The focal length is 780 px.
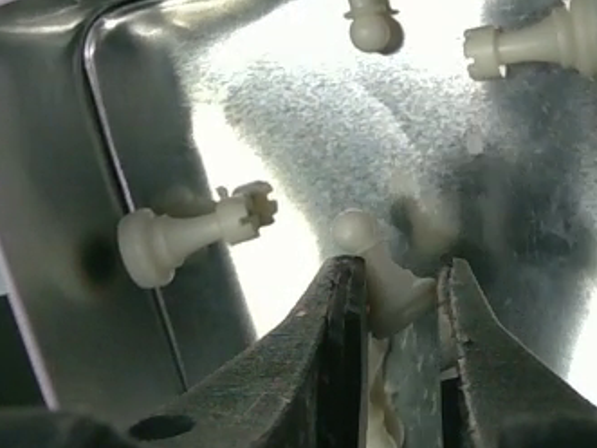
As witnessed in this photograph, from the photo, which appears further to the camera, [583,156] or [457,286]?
[583,156]

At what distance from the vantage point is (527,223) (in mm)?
168

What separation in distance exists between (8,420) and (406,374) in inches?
6.00

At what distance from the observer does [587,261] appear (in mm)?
166

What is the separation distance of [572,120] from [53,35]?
112mm

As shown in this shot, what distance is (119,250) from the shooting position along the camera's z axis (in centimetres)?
18.9

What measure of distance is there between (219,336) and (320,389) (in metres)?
0.109

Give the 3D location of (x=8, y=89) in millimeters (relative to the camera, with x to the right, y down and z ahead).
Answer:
(-54, -26, 156)

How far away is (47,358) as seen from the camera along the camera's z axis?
0.153 m

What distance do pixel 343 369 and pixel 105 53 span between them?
0.114 meters

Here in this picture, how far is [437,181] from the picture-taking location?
0.171 m

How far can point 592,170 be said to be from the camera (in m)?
0.161

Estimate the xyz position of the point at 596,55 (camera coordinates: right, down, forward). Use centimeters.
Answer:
(5.6, -3.2, 13.9)

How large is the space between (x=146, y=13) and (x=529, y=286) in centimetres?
10.5

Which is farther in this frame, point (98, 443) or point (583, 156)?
point (583, 156)

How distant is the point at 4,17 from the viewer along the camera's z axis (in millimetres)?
145

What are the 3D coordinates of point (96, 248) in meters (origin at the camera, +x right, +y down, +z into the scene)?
(-0.043, 0.005, 0.181)

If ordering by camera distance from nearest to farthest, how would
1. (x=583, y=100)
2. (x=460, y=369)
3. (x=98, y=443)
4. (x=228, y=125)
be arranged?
(x=98, y=443)
(x=460, y=369)
(x=583, y=100)
(x=228, y=125)

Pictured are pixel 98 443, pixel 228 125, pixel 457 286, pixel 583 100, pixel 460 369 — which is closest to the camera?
pixel 98 443

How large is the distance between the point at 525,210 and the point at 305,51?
0.060m

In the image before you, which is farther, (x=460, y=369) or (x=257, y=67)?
(x=257, y=67)

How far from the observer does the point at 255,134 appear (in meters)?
0.180

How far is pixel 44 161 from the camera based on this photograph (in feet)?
0.547
